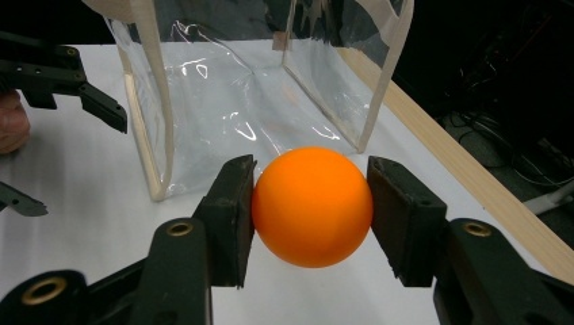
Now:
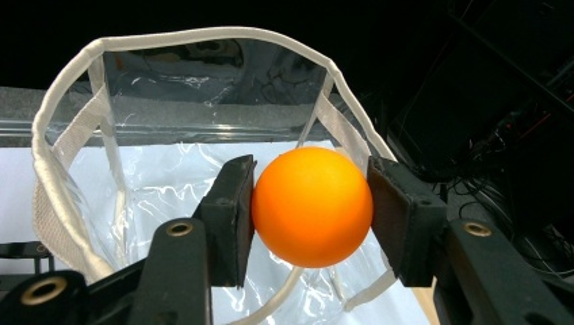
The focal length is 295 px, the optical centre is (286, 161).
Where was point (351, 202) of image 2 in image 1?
moved
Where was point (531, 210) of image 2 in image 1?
[527, 128]
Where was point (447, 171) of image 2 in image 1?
[442, 104]
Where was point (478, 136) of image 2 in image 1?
[468, 66]
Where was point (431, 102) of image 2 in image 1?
[417, 34]
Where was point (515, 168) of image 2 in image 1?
[507, 93]
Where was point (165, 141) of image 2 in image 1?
[163, 37]
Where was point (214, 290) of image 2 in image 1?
[232, 140]
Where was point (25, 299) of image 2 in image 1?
on the gripper
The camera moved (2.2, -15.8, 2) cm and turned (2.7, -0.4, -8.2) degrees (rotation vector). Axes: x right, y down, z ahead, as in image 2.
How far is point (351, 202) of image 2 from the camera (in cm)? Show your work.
Same point in image 1: it moved, so can't triangulate
Depth ≈ 8.4 cm
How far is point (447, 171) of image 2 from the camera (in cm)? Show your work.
Same point in image 1: (442, 104)
Lens distortion: small
Corrected for the turn = (442, 104) rotated by (-2.7, 0.4, 8.2) degrees = (449, 141)
Disparity in y = 141 − 171 = -30 px
Pixels from centre = 141 − 161 = -20 px
Depth = (focal length × move down − pixels from centre × move ahead) / disparity = (295 × (-15.8) − (-20) × 2) / (-30) = (-4661 − (-40)) / (-30) = -4621 / (-30) = 154.0 cm
